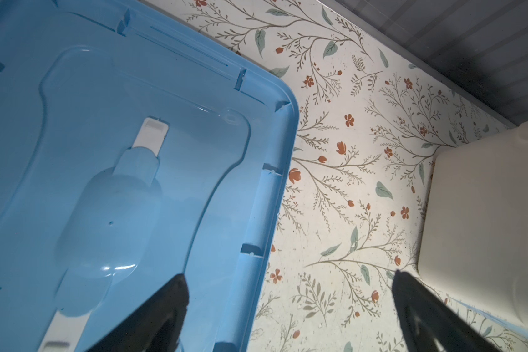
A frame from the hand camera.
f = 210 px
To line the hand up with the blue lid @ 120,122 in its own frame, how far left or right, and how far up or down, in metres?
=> Left: 0.137 metres, up: 0.039 metres
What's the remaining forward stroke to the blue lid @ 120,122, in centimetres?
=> 10.9 centimetres
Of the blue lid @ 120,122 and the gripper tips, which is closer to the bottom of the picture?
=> The gripper tips
